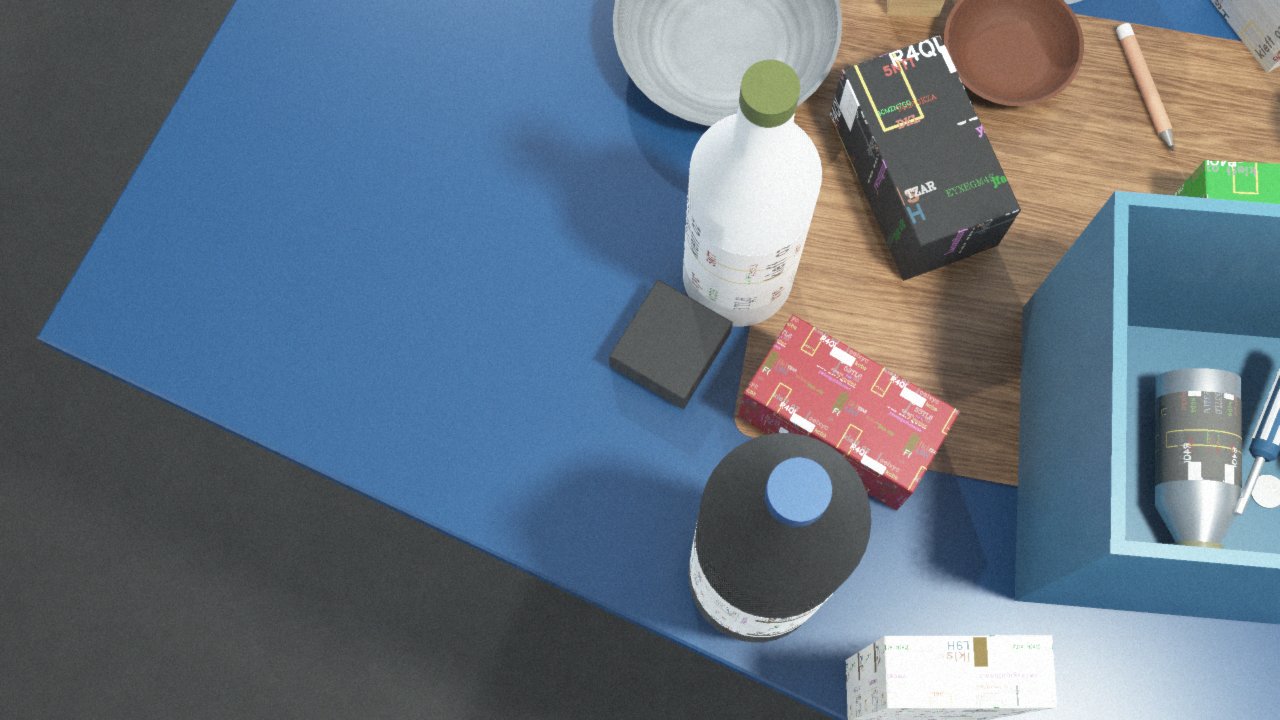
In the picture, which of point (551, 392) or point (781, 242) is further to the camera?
point (551, 392)

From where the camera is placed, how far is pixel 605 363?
3.501ft

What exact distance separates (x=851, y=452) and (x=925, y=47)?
10.99 inches

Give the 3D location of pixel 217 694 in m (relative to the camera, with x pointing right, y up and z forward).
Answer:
(-0.460, -0.364, 1.712)

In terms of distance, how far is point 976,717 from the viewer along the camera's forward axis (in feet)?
3.163

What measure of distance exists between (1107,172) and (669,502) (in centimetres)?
38.5

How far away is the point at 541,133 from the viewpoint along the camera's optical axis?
3.645 feet

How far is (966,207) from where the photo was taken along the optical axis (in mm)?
1015

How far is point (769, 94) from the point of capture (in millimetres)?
790

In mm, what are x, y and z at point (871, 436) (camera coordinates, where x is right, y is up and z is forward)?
(145, -48, 982)

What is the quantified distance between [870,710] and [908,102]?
39.6 centimetres

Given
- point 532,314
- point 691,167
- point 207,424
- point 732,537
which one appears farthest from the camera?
point 207,424

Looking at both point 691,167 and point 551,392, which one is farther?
point 551,392

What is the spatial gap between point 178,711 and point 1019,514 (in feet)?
3.442

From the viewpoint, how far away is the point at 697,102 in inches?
43.46

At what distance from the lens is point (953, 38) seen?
1108 millimetres

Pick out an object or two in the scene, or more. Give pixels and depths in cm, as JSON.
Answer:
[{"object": "box", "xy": [951, 678], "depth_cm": 84.0}, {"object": "pen", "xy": [1145, 83], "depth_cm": 110.6}]

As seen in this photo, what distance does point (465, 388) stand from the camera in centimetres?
106.3
